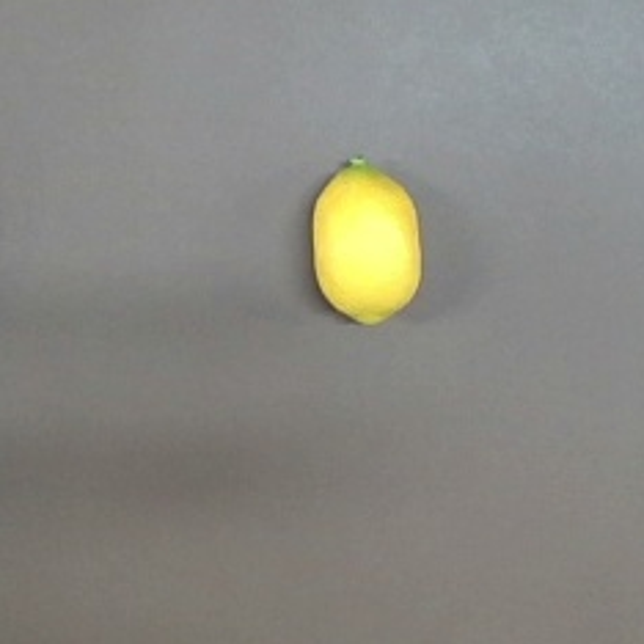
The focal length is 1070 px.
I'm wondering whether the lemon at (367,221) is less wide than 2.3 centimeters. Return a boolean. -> false
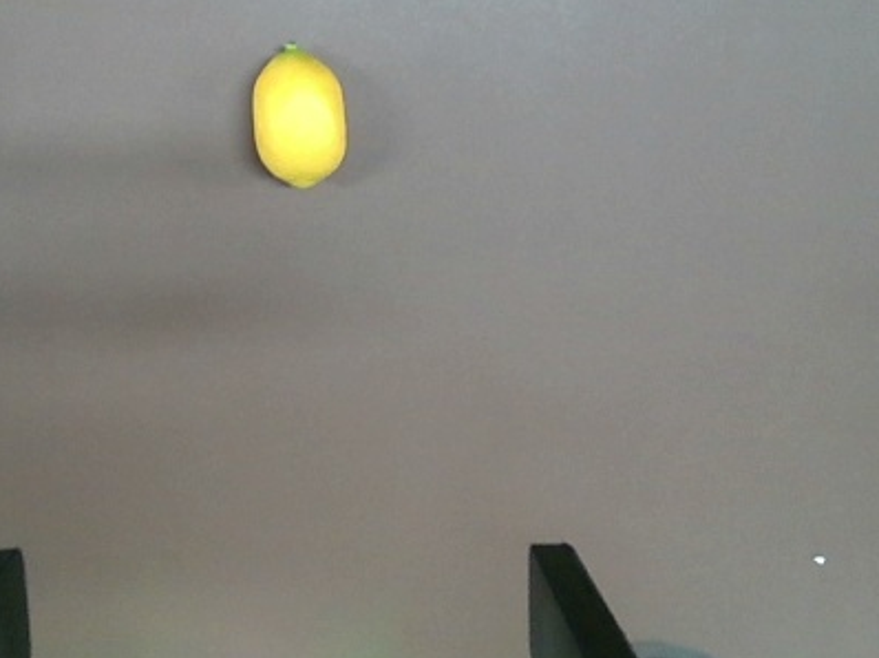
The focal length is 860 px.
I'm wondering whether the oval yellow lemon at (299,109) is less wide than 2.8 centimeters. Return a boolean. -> false
